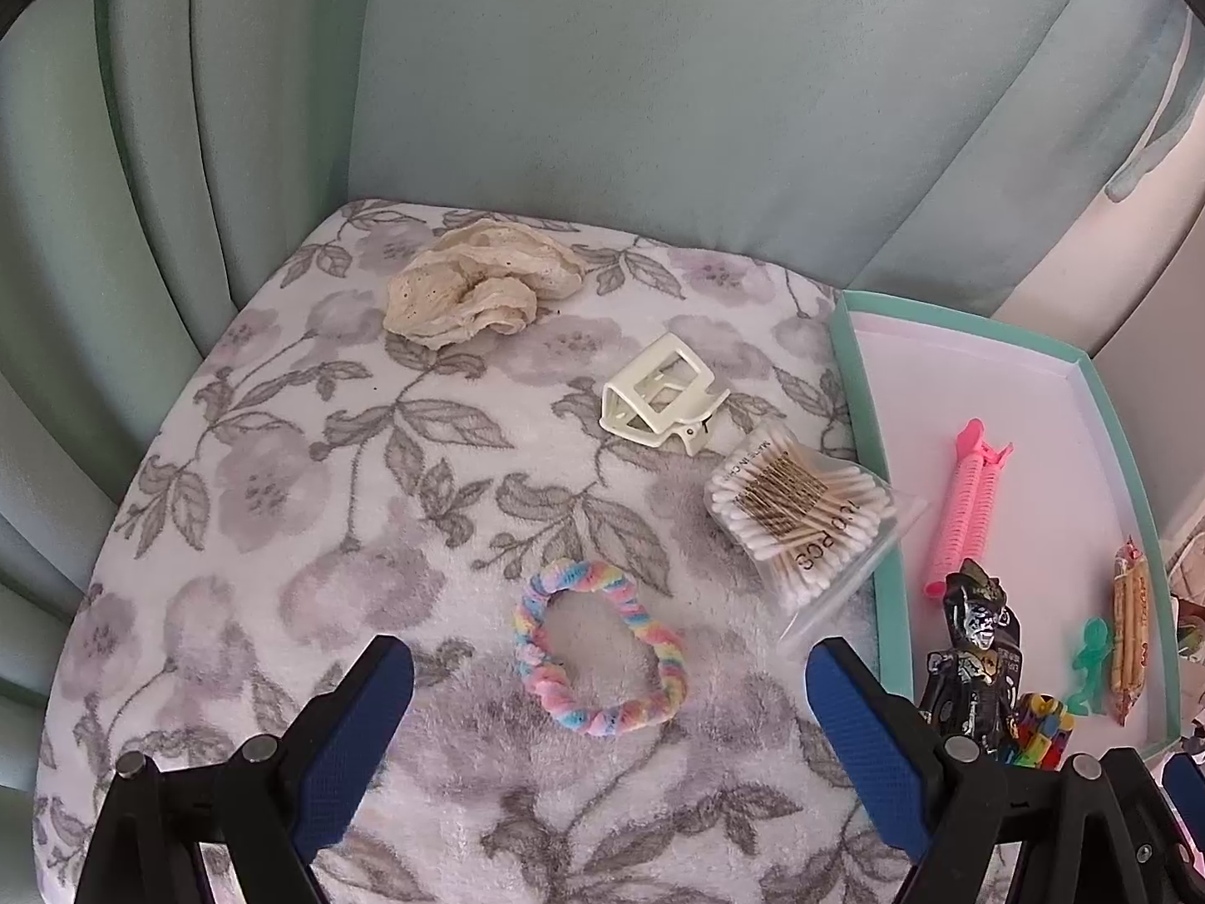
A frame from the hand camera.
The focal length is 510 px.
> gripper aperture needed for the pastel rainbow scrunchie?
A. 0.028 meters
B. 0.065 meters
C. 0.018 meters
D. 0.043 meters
B. 0.065 meters
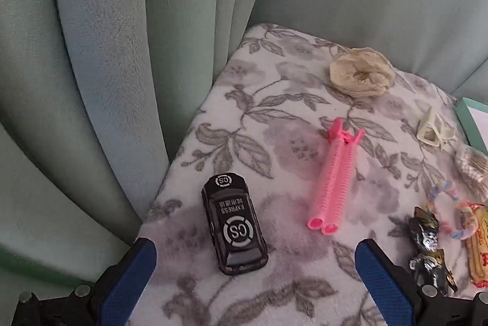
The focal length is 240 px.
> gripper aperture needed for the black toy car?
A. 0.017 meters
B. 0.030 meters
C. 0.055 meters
B. 0.030 meters
